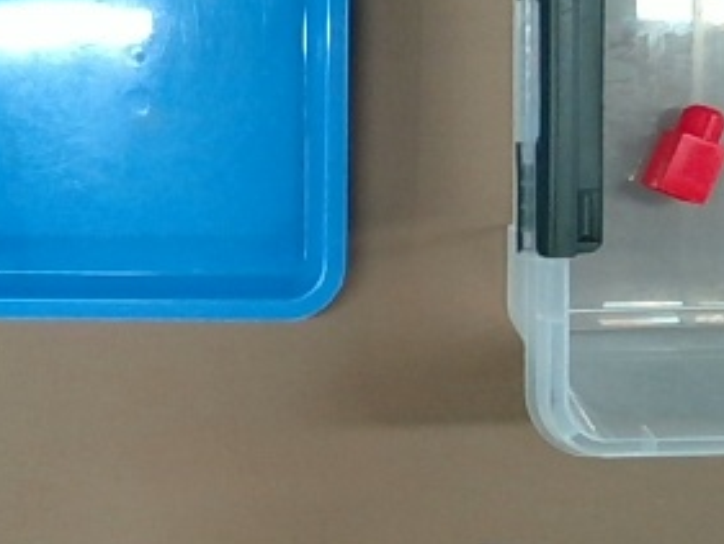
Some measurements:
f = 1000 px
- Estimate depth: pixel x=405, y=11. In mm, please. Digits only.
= 633
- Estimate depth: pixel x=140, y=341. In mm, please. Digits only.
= 652
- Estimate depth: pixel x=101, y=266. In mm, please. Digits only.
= 642
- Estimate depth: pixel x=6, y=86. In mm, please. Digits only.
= 616
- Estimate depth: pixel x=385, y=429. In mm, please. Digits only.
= 677
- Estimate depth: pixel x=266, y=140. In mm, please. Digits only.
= 638
